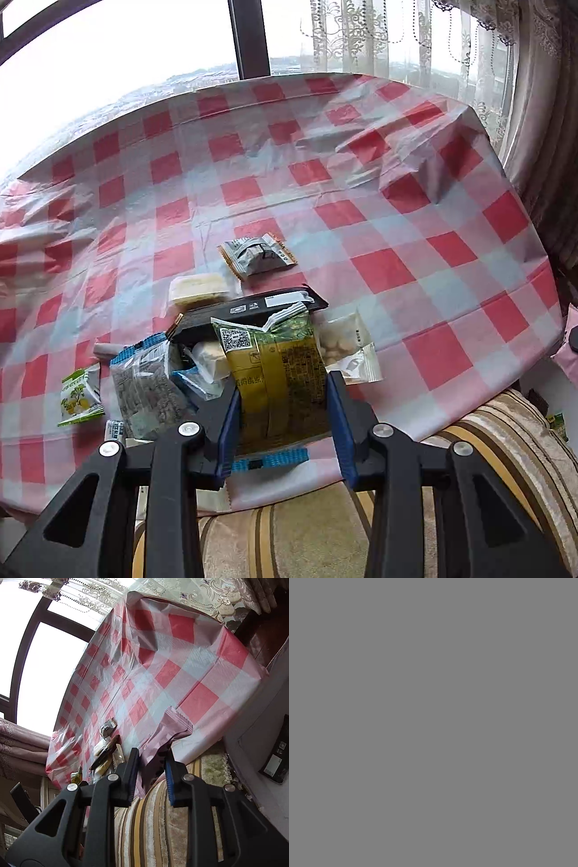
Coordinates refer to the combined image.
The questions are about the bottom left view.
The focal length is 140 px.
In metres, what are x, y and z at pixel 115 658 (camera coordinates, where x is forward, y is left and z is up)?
(0.472, 0.112, 0.244)

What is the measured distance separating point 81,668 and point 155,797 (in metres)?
0.643

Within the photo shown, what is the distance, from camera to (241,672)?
0.494 ft

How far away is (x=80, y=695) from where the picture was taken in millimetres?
623

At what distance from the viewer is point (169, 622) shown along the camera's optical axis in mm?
215

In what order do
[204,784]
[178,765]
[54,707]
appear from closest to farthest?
1. [204,784]
2. [178,765]
3. [54,707]

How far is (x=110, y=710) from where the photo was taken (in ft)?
1.502

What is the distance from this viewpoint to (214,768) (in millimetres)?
155

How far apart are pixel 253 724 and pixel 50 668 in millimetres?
992

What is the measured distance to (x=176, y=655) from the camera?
0.265 meters

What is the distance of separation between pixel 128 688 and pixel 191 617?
10.62 inches

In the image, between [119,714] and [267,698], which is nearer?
[267,698]

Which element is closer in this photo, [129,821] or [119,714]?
[129,821]

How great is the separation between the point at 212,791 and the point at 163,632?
307mm

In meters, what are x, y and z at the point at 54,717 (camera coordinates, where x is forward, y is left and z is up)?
(0.791, 0.624, 0.028)

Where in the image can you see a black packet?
(282, 749)

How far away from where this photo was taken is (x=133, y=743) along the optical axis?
30.5 cm

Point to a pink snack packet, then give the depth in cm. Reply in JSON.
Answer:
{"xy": [169, 727], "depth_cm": 10.6}

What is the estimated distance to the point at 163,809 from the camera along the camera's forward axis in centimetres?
14.2
